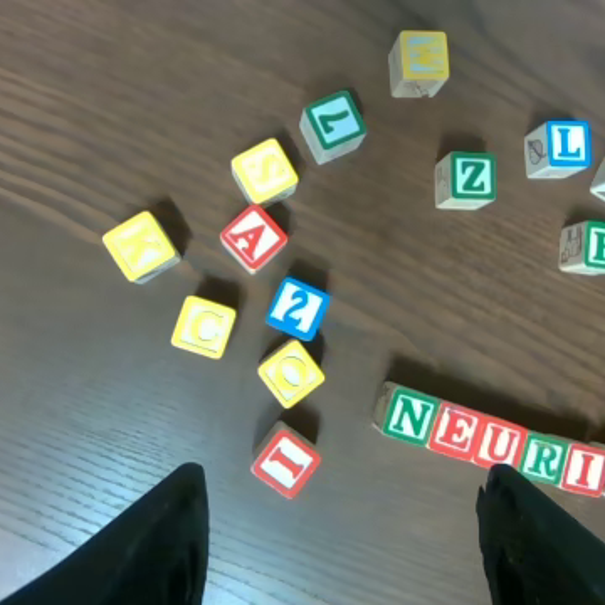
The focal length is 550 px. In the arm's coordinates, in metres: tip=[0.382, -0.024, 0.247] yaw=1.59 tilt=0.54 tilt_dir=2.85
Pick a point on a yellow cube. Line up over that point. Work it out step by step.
Yellow cube: pixel (289, 372)
Going straight down, the gripper lands at: (265, 383)
Error right in the image ≈ 0.013 m
Error up in the image ≈ 0.007 m
Image right, in the arm's axes = (cos(yaw), sin(yaw)) = (cos(1.59), sin(1.59)) = (-0.019, 1.000)
Image up, in the arm's axes = (-sin(yaw), cos(yaw)) = (-1.000, -0.019)
Move = error right · image right + error up · image up = 0.013 · (-0.019, 1.000) + 0.007 · (-1.000, -0.019) = (-0.007, 0.013) m
Target = tip + move = (0.382, -0.024) + (-0.007, 0.013) = (0.375, -0.011) m
Distance to move = √((-0.007)² + 0.013²) = 0.015 m
Lined up to begin with (within 0.02 m)? 0.015 < 0.02, so yes
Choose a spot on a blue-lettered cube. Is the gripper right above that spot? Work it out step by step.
Blue-lettered cube: pixel (558, 145)
Going straight down, the gripper lands at: (265, 383)
Error right in the image ≈ 0.183 m
Error up in the image ≈ 0.153 m
Image right, in the arm's axes = (cos(yaw), sin(yaw)) = (cos(1.59), sin(1.59)) = (-0.019, 1.000)
Image up, in the arm's axes = (-sin(yaw), cos(yaw)) = (-1.000, -0.019)
Move = error right · image right + error up · image up = 0.183 · (-0.019, 1.000) + 0.153 · (-1.000, -0.019) = (-0.156, 0.180) m
Target = tip + move = (0.382, -0.024) + (-0.156, 0.180) = (0.226, 0.156) m
Distance to move = √((-0.156)² + 0.180²) = 0.238 m
Lined up (within 0.02 m)? 0.238 ≥ 0.02, so no
